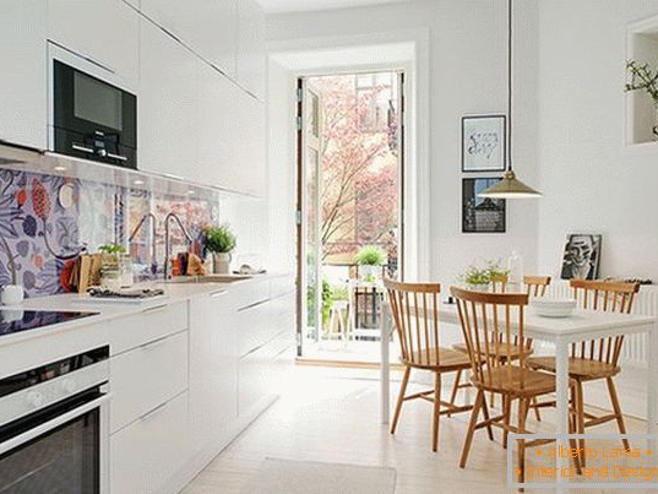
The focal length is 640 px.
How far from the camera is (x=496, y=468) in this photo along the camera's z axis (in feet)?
10.4

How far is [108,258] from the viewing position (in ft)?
10.4

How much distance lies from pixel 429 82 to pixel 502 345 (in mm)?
2086

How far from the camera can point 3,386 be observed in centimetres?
170

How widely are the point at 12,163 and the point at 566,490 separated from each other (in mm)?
2613

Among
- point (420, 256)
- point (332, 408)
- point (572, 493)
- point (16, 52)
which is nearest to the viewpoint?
point (16, 52)

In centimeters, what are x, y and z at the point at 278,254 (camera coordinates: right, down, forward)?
(-43, 6, 549)

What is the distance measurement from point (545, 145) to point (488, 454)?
2385mm

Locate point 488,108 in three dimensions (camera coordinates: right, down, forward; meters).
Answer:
(1.19, -1.04, 4.81)

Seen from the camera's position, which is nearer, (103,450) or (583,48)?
(103,450)

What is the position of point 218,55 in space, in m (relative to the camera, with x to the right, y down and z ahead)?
(-0.67, -1.16, 3.87)

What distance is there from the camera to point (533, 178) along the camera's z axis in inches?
187

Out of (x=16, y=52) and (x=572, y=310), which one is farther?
(x=572, y=310)

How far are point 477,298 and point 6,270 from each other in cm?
206

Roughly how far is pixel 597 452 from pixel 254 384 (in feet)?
6.31

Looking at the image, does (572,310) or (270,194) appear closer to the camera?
(572,310)

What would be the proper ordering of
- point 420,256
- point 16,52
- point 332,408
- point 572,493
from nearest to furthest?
point 16,52 < point 572,493 < point 332,408 < point 420,256

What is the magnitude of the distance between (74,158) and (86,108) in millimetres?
219

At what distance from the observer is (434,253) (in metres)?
4.93

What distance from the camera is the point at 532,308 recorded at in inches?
136

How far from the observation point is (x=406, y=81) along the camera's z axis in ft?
17.6

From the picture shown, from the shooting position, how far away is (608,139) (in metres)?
4.23

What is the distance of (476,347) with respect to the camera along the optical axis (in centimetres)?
324
